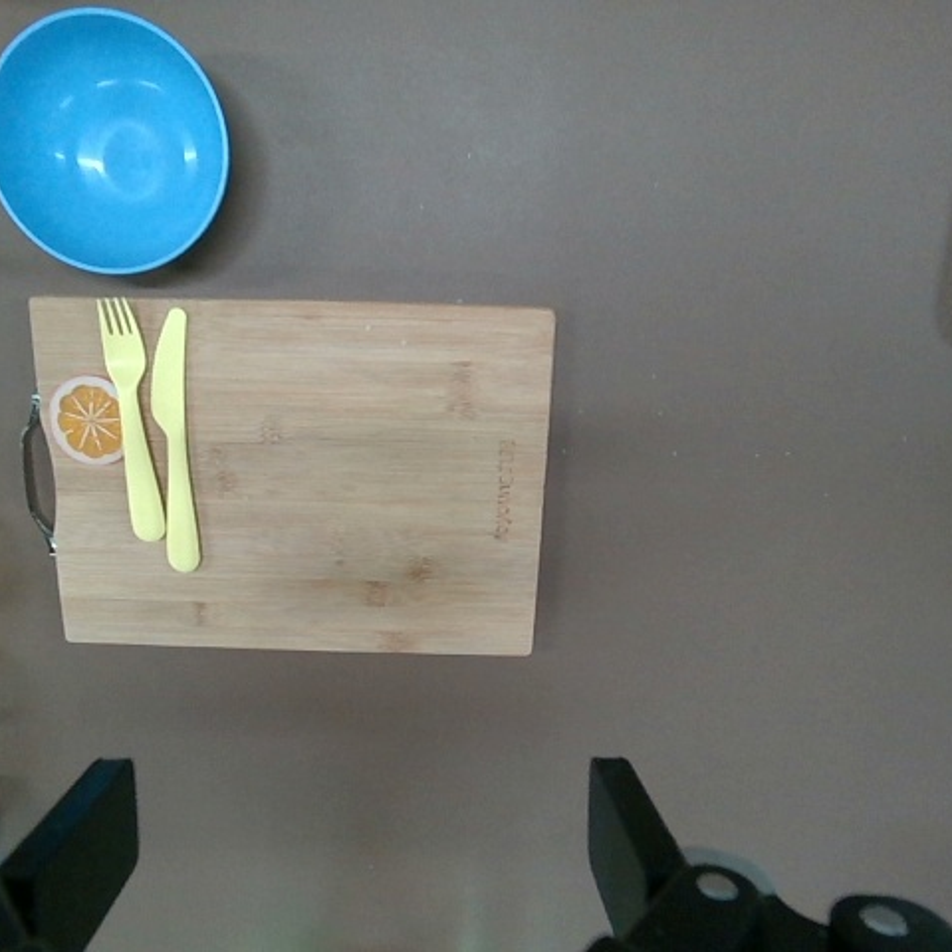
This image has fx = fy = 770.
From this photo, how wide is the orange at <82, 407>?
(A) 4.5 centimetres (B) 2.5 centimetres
(A) 4.5 centimetres
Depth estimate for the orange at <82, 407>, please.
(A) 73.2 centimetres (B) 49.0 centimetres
(B) 49.0 centimetres
